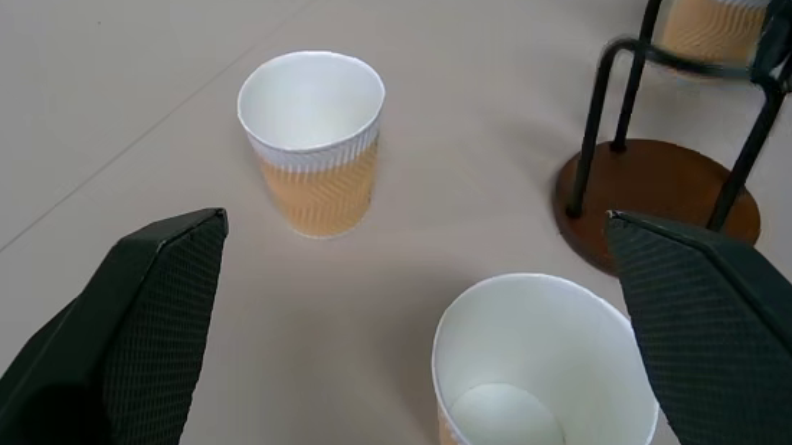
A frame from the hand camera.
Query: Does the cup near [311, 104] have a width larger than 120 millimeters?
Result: no
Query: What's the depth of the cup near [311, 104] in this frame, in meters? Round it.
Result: Close to 0.30 meters.
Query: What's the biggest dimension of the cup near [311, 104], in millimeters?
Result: Probably 96 millimeters.
